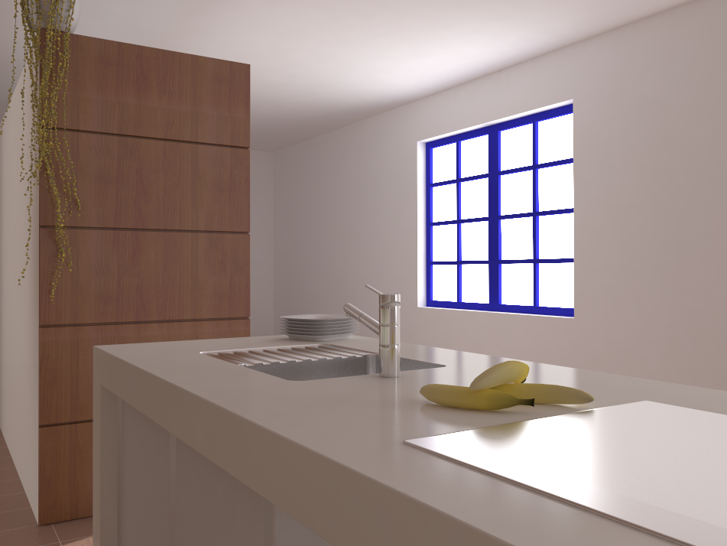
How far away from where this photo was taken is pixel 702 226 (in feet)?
12.0

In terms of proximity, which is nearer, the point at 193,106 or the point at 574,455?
the point at 574,455

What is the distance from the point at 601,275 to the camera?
13.8 ft

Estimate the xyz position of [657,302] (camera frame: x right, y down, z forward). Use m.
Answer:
(1.69, 0.17, 3.88)

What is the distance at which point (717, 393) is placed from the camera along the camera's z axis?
1200mm

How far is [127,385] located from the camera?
1.65 m

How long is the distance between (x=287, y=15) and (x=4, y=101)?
10.9 ft

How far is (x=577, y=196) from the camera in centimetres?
437

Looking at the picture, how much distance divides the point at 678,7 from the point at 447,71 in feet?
5.54

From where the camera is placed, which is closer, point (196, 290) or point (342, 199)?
point (196, 290)

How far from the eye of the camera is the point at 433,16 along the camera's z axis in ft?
12.8

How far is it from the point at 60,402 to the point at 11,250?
140cm

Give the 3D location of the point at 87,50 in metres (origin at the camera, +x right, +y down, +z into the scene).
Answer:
(-1.15, -0.92, 2.83)

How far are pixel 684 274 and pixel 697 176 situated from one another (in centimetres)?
54

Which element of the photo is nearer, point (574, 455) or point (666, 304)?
point (574, 455)

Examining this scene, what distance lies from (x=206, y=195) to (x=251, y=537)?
220 centimetres

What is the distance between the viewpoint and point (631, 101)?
402 cm

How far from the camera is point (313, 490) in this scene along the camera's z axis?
0.83m

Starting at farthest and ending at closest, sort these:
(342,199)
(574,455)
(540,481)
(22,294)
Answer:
(342,199)
(22,294)
(574,455)
(540,481)

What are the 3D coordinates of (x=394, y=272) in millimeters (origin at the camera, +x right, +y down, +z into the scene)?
(278, -4, 6158)

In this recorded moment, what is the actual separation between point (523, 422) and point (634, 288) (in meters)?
3.35

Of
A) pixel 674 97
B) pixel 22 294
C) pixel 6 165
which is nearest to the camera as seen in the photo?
pixel 22 294

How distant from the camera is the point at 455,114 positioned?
541 cm
